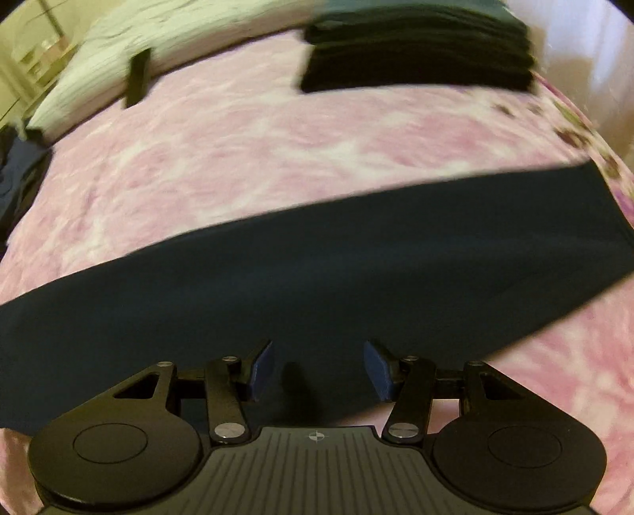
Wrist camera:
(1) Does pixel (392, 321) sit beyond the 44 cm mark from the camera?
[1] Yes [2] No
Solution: 2
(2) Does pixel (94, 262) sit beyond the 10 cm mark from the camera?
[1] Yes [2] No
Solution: 1
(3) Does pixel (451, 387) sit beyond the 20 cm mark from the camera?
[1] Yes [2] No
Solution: 2
